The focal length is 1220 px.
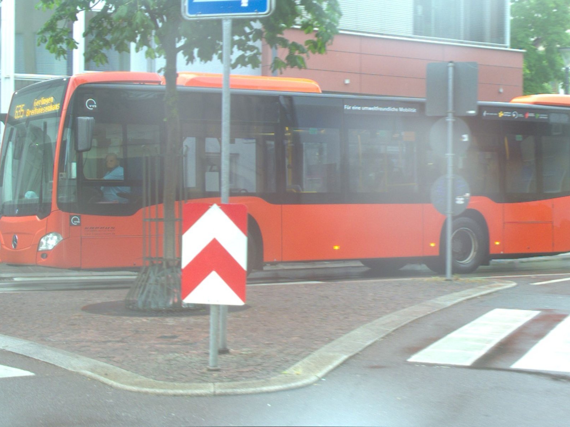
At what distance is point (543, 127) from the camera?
20.6 m

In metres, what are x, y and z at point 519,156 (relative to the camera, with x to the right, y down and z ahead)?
(3.89, -0.94, 20.30)

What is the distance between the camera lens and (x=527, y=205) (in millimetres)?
20479

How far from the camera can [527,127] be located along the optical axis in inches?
809

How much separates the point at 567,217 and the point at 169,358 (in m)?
13.2

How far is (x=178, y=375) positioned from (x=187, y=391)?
20 centimetres

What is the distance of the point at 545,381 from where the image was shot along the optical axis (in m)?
9.23

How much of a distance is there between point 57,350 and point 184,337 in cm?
117

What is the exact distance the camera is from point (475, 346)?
11.0 metres

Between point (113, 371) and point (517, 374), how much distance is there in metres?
3.01

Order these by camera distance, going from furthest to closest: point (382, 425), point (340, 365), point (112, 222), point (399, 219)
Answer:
point (399, 219) > point (112, 222) > point (340, 365) > point (382, 425)

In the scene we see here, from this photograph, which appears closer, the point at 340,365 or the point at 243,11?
the point at 340,365

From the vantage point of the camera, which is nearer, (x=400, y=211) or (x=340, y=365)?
(x=340, y=365)

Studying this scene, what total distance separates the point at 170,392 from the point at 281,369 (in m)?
0.89

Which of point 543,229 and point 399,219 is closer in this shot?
point 399,219

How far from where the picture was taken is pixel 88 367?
918cm

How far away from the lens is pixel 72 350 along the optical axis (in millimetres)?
10341

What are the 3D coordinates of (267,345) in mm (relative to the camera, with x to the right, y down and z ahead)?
(-150, 1144, 10658)

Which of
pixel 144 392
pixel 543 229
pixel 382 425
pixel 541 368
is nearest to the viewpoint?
pixel 382 425

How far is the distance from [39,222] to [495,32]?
14189mm

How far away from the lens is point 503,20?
27.9 metres

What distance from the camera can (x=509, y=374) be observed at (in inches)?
363

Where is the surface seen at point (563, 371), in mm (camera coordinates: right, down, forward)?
(2196, 1240, 9643)
